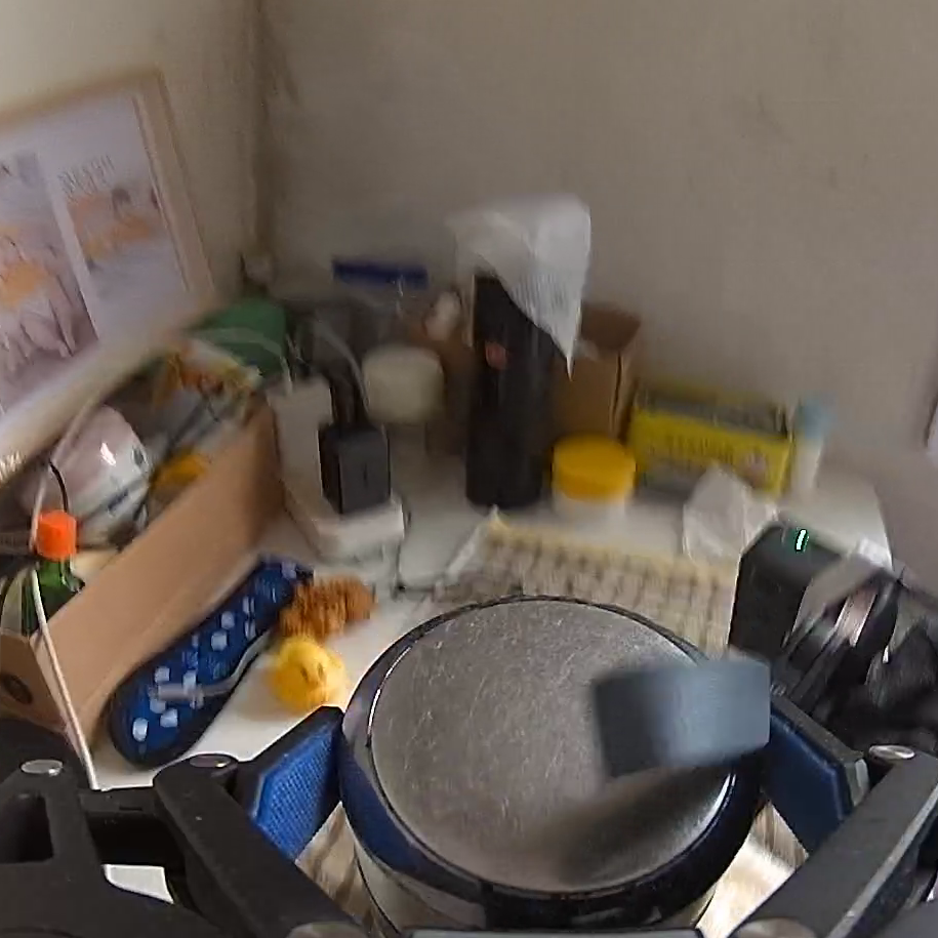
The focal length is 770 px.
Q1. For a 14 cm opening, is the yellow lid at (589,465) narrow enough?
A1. yes

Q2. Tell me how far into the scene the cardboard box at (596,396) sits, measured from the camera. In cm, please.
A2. 62.0 cm

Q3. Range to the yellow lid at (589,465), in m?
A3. 0.608 m

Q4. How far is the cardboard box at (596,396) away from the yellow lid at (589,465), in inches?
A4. 2.4 in

